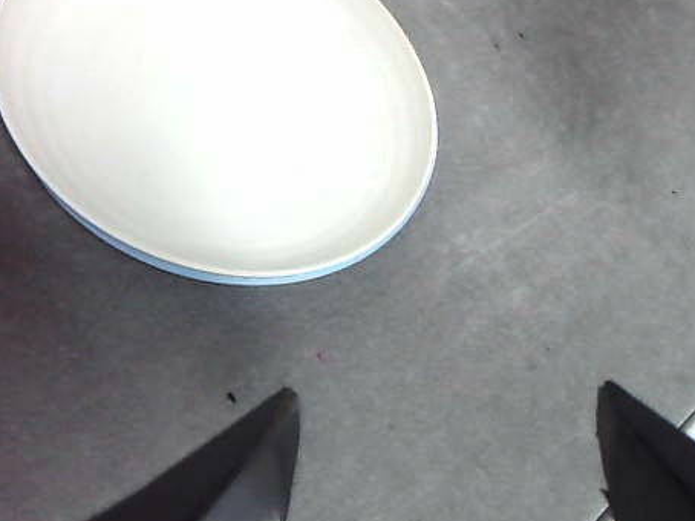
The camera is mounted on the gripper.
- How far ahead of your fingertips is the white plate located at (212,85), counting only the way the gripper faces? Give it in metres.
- 0.26 m
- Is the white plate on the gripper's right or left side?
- Left
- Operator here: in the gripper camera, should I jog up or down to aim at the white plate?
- Up
